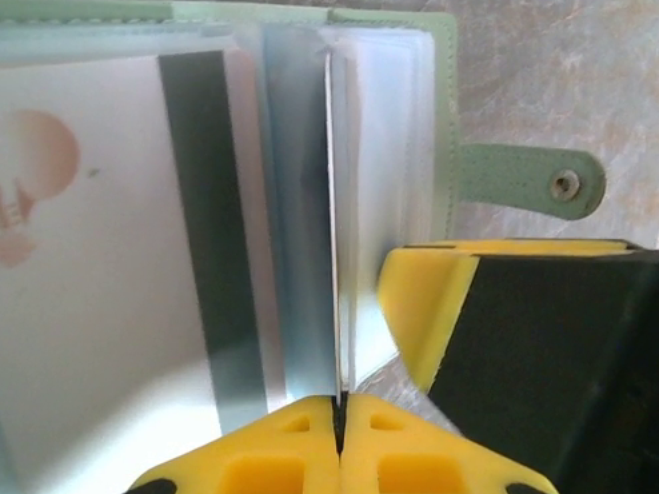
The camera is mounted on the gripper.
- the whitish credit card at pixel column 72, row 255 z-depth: 8.7 cm
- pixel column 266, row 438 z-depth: 7.5 cm
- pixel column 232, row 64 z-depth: 10.4 cm
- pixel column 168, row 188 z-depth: 9.7 cm
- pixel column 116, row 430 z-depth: 10.1 cm
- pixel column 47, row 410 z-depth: 9.0 cm
